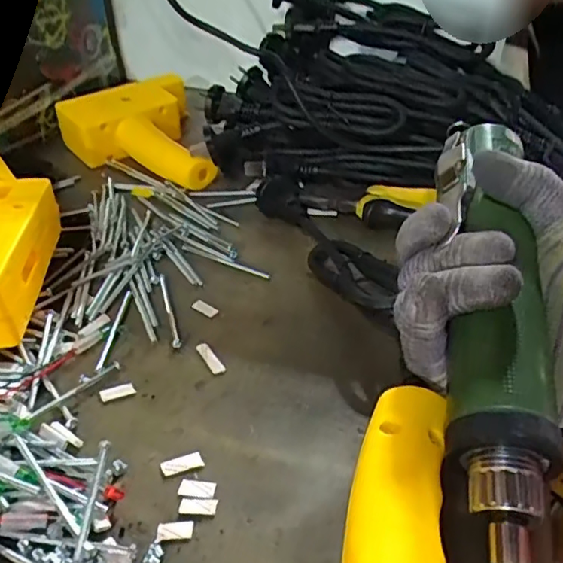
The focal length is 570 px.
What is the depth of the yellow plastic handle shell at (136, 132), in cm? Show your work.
Opposite edges: (55, 104), (217, 173)
Real size ≈ 15.7 cm
Size in pixels = √((217 - 55)² + (173 - 104)²) = 176 px
Distance = focal length × real size / size in pixels = 570 × 15.7 / 176 = 50.8 cm
